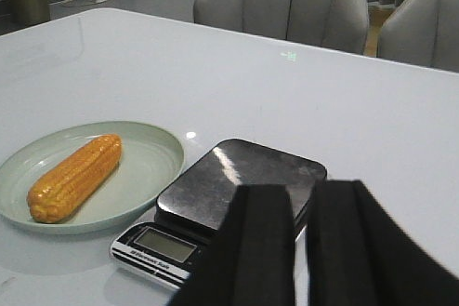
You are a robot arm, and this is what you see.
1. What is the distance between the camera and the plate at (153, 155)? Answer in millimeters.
Somewhere near 561 millimeters.
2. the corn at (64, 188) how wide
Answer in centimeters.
Around 4.2 centimeters across.
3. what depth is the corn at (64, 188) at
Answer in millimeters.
Its depth is about 448 millimeters.
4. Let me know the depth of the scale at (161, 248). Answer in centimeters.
Its depth is about 40.4 centimeters.
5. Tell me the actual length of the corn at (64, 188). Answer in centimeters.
Roughly 12.6 centimeters.
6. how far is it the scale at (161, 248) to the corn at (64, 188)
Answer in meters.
That's roughly 0.123 meters.
